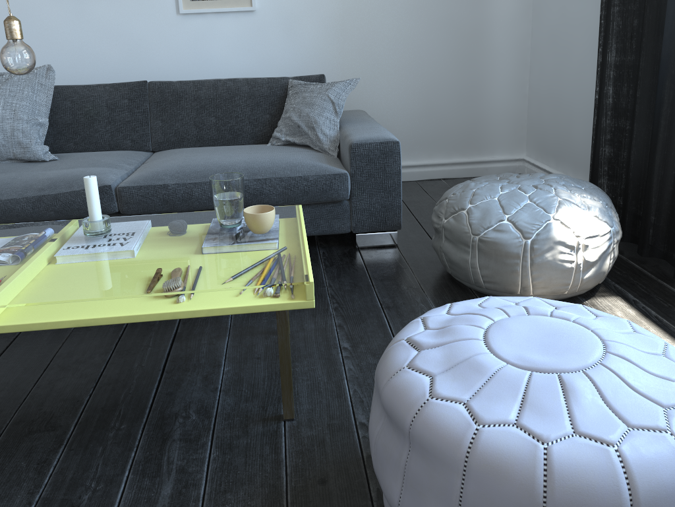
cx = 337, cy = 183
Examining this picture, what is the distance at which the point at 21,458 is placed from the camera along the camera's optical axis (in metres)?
1.35

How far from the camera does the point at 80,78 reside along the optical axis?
335 centimetres

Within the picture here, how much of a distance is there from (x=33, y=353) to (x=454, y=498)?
1.47m

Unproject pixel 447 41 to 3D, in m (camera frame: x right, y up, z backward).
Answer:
(0.67, 0.86, -3.52)

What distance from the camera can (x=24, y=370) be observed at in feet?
5.61

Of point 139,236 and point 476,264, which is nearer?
point 476,264

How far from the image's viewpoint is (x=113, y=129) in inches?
119

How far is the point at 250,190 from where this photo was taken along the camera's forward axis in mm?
2397

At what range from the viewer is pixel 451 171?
3.71 m

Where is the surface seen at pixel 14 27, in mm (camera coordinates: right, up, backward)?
(-739, 358, -1327)

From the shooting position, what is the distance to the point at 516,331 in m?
1.07

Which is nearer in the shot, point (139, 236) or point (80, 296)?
point (80, 296)

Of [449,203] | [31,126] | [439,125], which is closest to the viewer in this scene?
[449,203]

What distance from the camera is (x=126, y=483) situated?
1262 mm

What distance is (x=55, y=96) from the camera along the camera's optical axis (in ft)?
9.83

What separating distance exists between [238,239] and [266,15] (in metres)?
8.02

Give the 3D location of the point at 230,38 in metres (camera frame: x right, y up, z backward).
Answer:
(-0.62, 0.85, -3.38)

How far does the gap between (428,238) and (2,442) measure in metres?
1.80

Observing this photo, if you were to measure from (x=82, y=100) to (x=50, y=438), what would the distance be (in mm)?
2004

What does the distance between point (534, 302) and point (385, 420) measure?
43 centimetres

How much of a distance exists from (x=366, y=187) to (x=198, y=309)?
1315 mm

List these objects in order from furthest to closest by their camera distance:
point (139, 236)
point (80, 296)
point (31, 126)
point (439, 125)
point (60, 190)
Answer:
point (139, 236), point (80, 296), point (439, 125), point (31, 126), point (60, 190)

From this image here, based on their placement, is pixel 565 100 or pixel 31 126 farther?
pixel 565 100
